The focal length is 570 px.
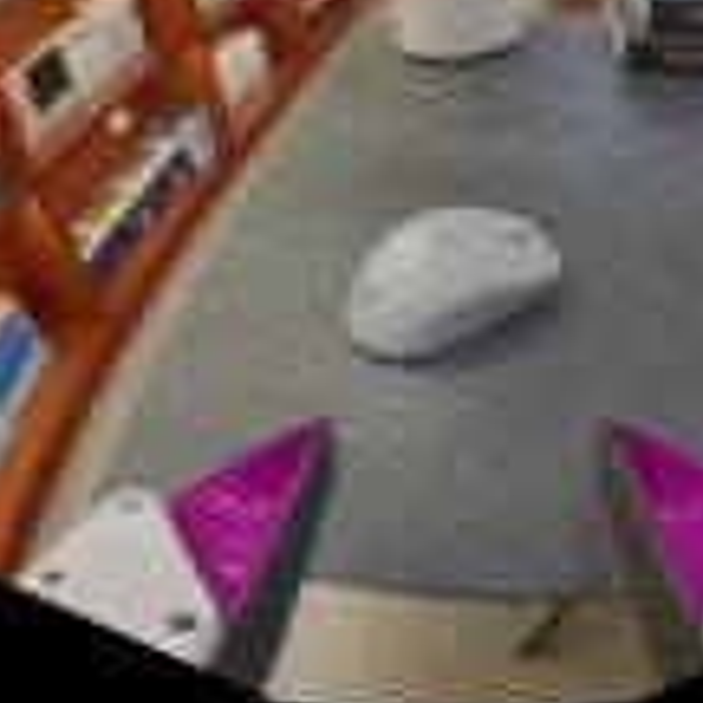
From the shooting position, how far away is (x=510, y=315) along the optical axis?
268 millimetres

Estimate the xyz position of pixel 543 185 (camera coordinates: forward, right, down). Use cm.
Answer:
(32.5, 11.8, -10.0)

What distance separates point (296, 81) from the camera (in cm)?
229.5

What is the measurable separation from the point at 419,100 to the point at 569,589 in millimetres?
388

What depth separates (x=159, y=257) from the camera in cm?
158.0

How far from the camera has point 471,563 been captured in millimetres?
199

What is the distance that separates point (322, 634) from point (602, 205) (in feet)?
2.85

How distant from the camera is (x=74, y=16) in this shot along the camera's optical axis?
4.518ft

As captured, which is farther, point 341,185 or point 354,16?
point 354,16

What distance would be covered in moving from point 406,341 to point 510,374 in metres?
0.05

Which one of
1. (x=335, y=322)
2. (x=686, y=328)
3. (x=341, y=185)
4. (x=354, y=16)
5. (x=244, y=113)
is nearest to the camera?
(x=686, y=328)

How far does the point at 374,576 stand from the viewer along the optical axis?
0.20 m

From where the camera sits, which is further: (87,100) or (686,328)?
(87,100)

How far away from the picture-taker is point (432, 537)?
0.21 m

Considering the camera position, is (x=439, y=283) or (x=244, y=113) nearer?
(x=439, y=283)

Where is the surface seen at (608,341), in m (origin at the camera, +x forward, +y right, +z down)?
(0.243, 0.116, -0.001)

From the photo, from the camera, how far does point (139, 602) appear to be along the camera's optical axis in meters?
0.08

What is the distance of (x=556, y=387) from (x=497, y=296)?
0.05m

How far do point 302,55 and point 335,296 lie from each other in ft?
7.85

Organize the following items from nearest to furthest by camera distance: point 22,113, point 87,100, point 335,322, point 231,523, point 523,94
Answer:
point 231,523 < point 335,322 < point 523,94 < point 22,113 < point 87,100

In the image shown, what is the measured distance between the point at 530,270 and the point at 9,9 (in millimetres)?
1607

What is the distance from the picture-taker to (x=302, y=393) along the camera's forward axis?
0.27 metres

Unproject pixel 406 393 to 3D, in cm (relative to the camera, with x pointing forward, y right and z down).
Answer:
(25.5, 2.4, 1.9)
